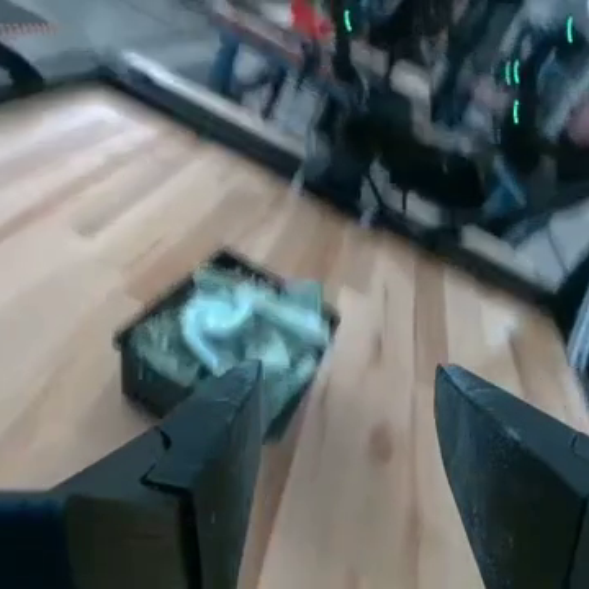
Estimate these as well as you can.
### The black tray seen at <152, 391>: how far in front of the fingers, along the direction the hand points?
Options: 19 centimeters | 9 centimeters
19 centimeters

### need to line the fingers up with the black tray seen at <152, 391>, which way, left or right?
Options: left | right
left

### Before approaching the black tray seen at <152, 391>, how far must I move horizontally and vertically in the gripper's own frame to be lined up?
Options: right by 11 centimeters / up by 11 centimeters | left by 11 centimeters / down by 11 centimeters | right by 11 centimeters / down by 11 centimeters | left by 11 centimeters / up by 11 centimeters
left by 11 centimeters / down by 11 centimeters

